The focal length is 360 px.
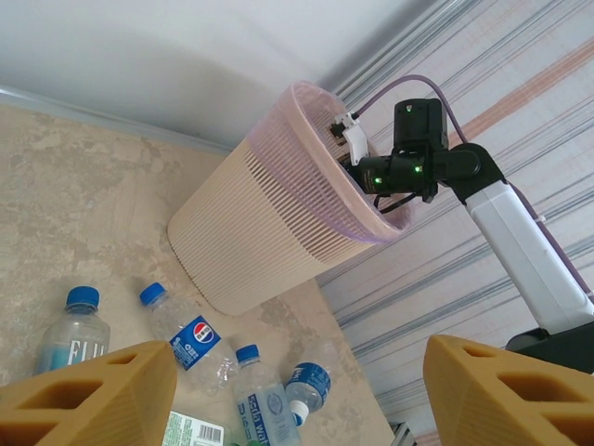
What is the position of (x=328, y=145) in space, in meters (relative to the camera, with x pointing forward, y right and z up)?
(0.548, 0.053, 0.114)

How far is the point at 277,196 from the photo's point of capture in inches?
17.89

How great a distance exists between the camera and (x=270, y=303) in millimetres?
681

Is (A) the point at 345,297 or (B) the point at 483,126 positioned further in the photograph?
(A) the point at 345,297

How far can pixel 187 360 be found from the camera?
17.28 inches

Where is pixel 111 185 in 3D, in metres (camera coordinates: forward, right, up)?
(0.544, -0.274, 0.053)

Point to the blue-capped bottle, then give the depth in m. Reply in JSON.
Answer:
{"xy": [190, 339], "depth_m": 0.440}

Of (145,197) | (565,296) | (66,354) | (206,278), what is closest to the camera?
(66,354)

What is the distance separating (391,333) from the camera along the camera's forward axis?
0.828 metres

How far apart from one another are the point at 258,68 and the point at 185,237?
438 millimetres

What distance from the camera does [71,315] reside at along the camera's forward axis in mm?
367

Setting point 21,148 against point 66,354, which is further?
point 21,148

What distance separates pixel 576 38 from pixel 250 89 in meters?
0.648

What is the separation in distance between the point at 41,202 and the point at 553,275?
618mm

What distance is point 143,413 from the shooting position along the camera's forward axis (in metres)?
0.076

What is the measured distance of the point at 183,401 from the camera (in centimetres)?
44.3

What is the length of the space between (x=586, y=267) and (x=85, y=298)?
80.0cm

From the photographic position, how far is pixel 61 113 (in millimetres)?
557
